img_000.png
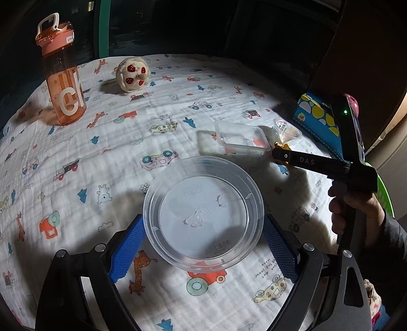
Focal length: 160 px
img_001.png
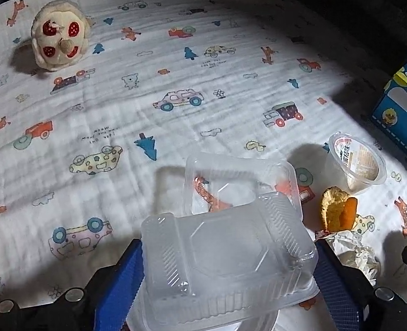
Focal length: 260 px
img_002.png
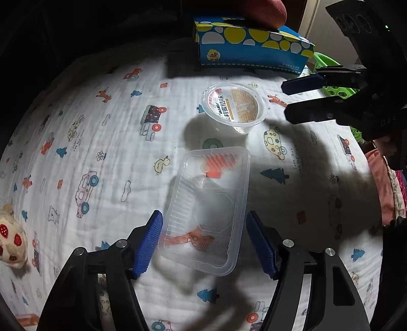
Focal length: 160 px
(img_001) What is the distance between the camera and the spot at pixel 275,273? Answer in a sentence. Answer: Looking through the camera, the spot at pixel 275,273 is about 9.9 cm away.
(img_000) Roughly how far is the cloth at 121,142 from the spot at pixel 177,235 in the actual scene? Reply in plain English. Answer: Straight-line distance, the cloth at 121,142 to the spot at pixel 177,235: 17.7 cm.
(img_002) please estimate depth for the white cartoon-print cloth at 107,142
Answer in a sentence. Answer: The white cartoon-print cloth at 107,142 has a depth from the camera of 16.3 cm.
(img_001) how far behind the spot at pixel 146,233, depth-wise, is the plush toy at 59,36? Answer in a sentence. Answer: The offset in depth of the plush toy at 59,36 relative to the spot at pixel 146,233 is 12.5 cm.
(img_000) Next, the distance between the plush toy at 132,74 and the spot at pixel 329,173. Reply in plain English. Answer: Straight-line distance, the plush toy at 132,74 to the spot at pixel 329,173: 39.0 cm.
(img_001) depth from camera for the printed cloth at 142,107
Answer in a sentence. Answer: The camera sees the printed cloth at 142,107 at a depth of 26.4 cm.
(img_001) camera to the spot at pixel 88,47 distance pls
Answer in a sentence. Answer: From where the picture was taken, the spot at pixel 88,47 is about 29.3 cm away.
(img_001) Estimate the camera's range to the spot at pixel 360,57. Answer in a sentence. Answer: Along the camera's viewing axis, the spot at pixel 360,57 is 42.9 cm out.
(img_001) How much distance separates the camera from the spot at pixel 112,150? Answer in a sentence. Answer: The spot at pixel 112,150 sits 22.9 cm from the camera.
